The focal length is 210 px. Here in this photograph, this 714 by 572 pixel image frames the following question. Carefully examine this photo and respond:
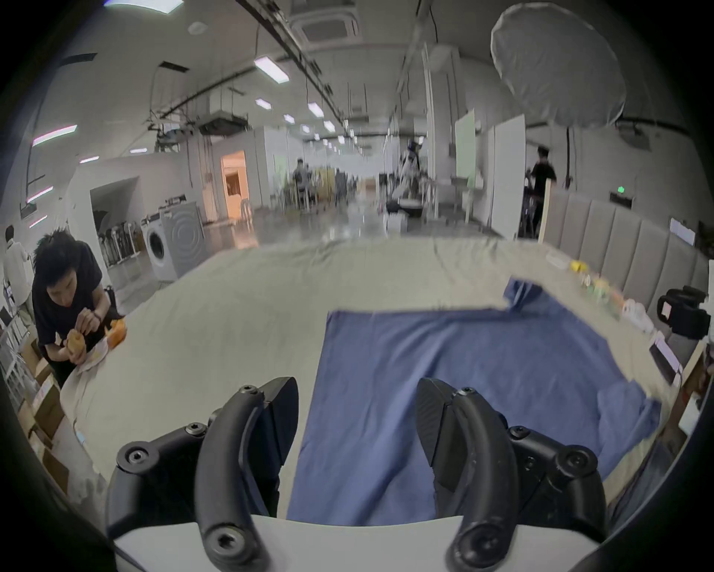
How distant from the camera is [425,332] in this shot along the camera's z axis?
0.42 m

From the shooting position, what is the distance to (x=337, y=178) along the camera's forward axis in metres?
5.97

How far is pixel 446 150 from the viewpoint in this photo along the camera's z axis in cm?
452.4

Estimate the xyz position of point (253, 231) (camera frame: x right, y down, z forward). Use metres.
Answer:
(-2.214, -1.184, 4.097)

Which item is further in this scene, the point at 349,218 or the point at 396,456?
the point at 349,218

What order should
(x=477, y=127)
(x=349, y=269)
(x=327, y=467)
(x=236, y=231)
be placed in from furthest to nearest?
(x=236, y=231), (x=477, y=127), (x=349, y=269), (x=327, y=467)

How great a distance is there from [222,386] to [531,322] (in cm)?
67.9

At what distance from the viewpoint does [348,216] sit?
14.528ft

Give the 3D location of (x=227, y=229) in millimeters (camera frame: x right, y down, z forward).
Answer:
(-3358, -1474, 4681)

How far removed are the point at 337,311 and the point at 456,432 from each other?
0.44 metres

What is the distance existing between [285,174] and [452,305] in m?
7.47

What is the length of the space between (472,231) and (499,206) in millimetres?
629

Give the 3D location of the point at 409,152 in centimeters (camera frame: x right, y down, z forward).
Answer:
(98.2, -249.7, 337.4)

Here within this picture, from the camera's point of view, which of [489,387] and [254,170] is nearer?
[489,387]

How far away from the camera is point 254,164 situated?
5563mm

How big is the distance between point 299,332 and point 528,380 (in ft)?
1.52

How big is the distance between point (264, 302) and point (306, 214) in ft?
16.35

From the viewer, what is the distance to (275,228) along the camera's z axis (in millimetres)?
4106

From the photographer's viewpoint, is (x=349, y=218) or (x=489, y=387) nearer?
(x=489, y=387)

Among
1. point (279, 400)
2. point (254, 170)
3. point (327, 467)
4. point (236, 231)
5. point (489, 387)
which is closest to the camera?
point (279, 400)

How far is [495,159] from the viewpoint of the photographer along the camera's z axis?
99.90 inches

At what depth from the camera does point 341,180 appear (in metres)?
6.00

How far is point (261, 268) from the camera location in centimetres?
77.0
